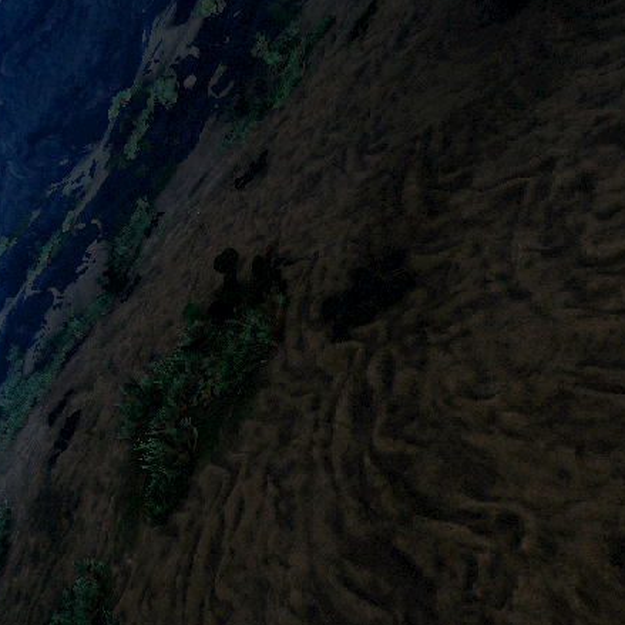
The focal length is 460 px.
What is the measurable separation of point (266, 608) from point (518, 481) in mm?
1515

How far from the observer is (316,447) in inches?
113

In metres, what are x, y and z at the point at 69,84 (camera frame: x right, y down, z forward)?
(-10.77, -10.07, 18.45)

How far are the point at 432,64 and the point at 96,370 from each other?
7.27 m

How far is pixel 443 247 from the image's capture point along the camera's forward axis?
9.98ft

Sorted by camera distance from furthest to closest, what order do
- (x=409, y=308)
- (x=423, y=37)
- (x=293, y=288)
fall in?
1. (x=423, y=37)
2. (x=293, y=288)
3. (x=409, y=308)

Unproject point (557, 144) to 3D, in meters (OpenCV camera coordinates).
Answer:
(1.39, -0.98, 2.79)

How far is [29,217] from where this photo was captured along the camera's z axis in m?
18.1

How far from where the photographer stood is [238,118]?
1060 centimetres

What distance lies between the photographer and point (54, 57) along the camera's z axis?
18.4m

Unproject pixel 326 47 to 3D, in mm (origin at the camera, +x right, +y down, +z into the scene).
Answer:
(214, -4736, 8005)

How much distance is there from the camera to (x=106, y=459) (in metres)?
5.39

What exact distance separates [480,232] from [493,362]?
904 millimetres

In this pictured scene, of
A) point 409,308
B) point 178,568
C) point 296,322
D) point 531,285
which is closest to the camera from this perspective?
point 531,285

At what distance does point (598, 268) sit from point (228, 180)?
721cm

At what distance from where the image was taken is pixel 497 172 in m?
3.06

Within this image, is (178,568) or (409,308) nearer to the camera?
(409,308)

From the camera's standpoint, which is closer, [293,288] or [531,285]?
[531,285]

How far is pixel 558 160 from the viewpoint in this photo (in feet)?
8.86

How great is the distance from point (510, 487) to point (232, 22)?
43.3 feet

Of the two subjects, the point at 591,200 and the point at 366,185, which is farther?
the point at 366,185

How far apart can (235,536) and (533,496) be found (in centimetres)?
186

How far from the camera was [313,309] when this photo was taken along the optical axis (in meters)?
3.76
